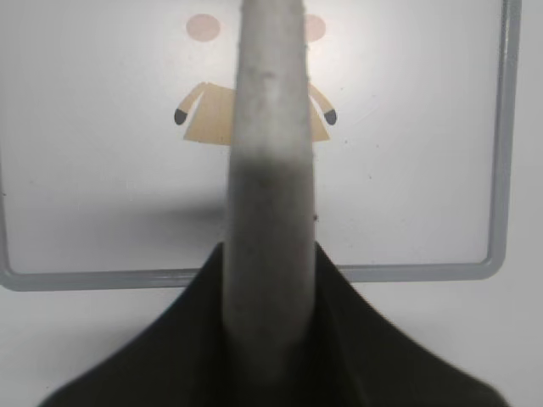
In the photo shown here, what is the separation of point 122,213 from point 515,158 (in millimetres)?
172

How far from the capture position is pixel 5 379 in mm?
193

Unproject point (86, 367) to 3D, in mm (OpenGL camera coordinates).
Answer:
(-86, -83, -194)

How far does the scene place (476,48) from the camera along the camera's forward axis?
0.571 ft

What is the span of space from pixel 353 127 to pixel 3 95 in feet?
0.47

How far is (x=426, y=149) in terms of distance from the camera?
0.587 ft

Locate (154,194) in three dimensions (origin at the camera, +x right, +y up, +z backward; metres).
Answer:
(-0.051, -0.003, -0.178)

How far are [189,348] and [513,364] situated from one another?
19.0 cm

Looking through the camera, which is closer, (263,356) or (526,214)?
(263,356)

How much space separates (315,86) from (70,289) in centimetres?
13.7

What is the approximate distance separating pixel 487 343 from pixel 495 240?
2.05 inches

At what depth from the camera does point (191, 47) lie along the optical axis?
17.0 cm

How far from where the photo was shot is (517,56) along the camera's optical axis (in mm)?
176

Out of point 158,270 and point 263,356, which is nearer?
point 263,356

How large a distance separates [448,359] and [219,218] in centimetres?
12.7

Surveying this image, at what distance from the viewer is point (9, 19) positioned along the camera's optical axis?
6.60 inches

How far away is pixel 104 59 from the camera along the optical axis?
0.17 meters

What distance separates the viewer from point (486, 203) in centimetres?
18.3

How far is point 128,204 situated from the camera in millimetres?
178

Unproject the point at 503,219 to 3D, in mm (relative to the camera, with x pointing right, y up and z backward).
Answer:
(101, -14, -184)

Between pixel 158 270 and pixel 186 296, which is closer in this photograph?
pixel 186 296
